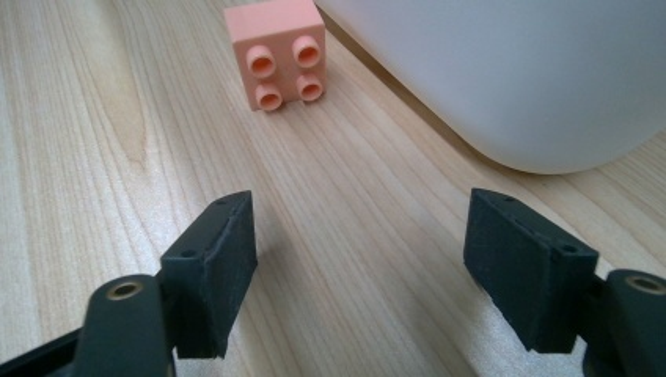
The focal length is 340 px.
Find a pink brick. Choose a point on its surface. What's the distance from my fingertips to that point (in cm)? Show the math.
Where the fingertips would meet: at (359, 208), depth ≈ 11.2 cm
Pink brick: at (275, 27), depth ≈ 11.4 cm
Ahead = object depth - fingertip depth = 11.4 - 11.2 = 0.2 cm
Right of the fingertips ≈ -2.8 cm
Down from the fingertips ≈ -6.0 cm
Total distance = sqrt(ahead^2 + right^2 + down^2) = sqrt(0.2^2 + (-2.8)^2 + (-6.0)^2) = 6.6 cm
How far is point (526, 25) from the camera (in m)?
0.080
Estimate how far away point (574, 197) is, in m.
0.117
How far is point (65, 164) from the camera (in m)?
0.124
